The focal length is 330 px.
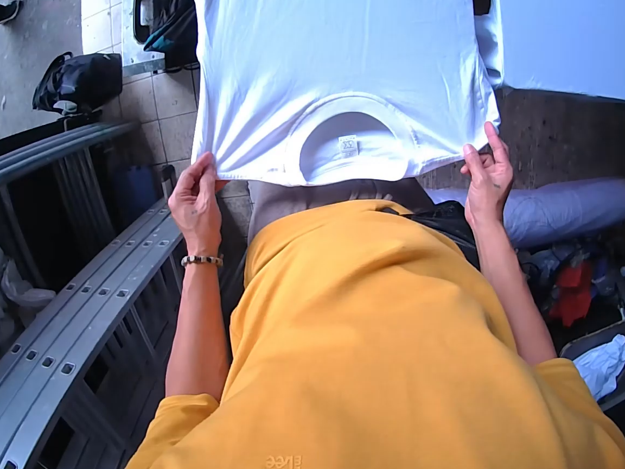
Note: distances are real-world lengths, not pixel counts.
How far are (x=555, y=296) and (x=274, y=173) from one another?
5.016 feet

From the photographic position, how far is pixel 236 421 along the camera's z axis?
0.198 metres

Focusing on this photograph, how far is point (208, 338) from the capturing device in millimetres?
408

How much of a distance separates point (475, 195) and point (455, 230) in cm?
6.7

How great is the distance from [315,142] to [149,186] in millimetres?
1273

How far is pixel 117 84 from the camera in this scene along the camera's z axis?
1.237 metres

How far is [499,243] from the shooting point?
407mm

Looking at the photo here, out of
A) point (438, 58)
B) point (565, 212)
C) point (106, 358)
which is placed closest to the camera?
point (438, 58)

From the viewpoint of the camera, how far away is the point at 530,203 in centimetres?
121.2

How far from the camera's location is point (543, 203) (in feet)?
3.963

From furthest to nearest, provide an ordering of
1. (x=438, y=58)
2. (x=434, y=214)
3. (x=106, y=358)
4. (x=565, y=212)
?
(x=565, y=212) > (x=106, y=358) > (x=434, y=214) > (x=438, y=58)

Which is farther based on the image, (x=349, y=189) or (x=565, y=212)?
(x=565, y=212)

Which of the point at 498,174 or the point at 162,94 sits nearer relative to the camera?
the point at 498,174

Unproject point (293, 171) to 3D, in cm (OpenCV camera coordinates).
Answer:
(-2.7, -8.8, 46.0)

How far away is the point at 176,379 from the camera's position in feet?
1.275

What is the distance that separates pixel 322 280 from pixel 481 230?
0.256 metres

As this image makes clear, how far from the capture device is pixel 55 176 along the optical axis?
1.046m

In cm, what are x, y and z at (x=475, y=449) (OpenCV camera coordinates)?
(9.3, 13.3, 15.2)

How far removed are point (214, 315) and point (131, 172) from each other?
131.1 centimetres

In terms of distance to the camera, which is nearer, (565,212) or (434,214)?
(434,214)

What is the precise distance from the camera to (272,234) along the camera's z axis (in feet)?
1.597

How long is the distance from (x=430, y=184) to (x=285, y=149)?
3.269 ft

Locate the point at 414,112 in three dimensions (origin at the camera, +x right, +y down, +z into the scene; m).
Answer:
(0.145, -0.173, 0.438)
